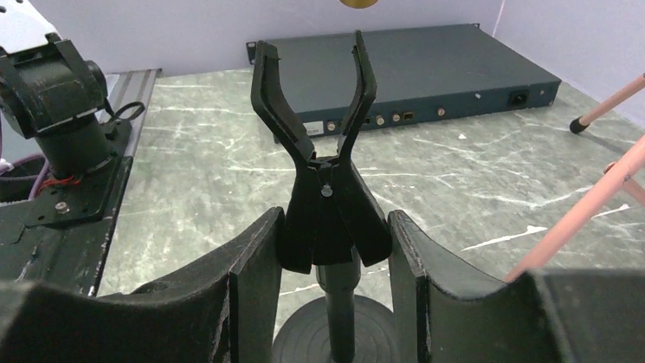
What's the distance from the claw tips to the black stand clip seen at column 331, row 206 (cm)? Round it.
3

